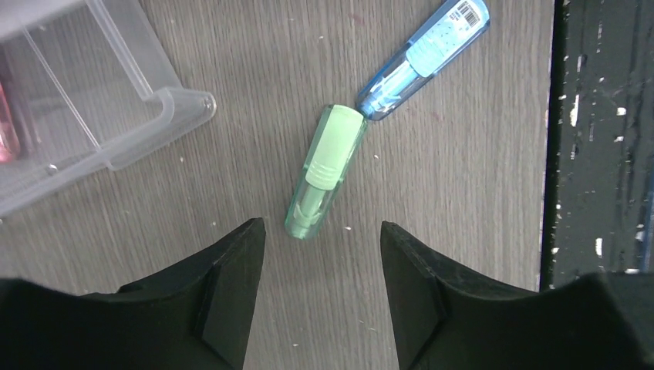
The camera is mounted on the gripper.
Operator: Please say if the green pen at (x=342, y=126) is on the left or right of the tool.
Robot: Right, no doubt.
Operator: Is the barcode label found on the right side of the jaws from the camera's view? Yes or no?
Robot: Yes.
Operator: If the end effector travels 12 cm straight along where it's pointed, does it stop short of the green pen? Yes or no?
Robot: No.
